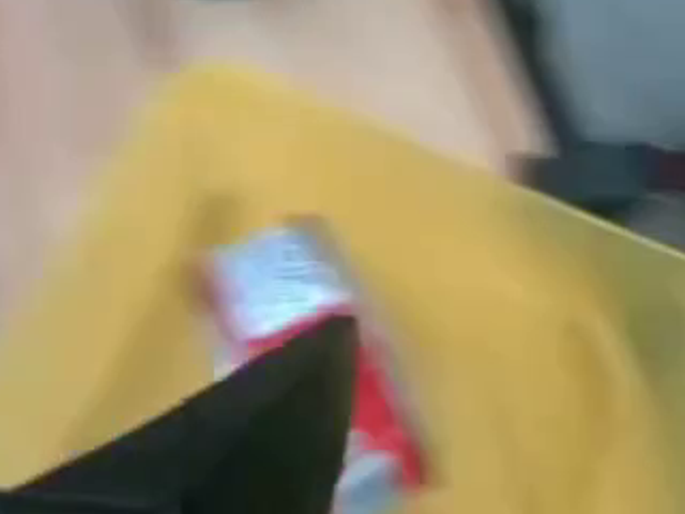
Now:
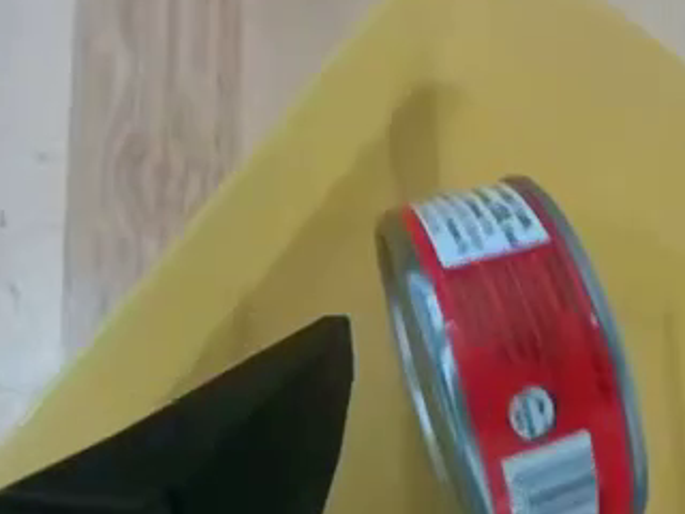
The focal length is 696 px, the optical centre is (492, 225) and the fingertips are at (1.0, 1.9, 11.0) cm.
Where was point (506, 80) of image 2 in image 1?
[274, 177]
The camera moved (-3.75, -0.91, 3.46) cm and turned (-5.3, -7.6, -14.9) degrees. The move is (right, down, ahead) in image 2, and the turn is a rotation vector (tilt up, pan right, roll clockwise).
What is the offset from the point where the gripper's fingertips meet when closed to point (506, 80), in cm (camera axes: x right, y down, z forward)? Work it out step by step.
Same point in image 1: (274, 177)
Lens distortion: small
Corrected for the turn = (274, 177) rotated by (5.3, 7.6, 14.9) degrees = (396, 73)
Disparity in x = 396 − 506 = -110 px
Pixels from centre = 396 − 492 = -96 px
Depth = (focal length × move right − pixels from centre × move ahead) ÷ disparity = (696 × (-3.75) − (-96) × 3.46) ÷ (-110) = (-2610 − (-332.16)) ÷ (-110) = -2277.84 ÷ (-110) = 20.7 cm
Right of the camera = (x − centre x) × depth ÷ focal length = (506 − 492) × 20.7 ÷ 696 = 0.4 cm
Down from the camera = (y − centre y) × depth ÷ focal length = (80 − 225) × 20.7 ÷ 696 = -4.3 cm
From the fingertips = (right, down, depth) − fingertips = (0.4, -4.3, 20.7) − (1.0, 1.9, 11.0) = (-0.6, -6.2, 9.7) cm
Would the fingertips close on that exact spot? no
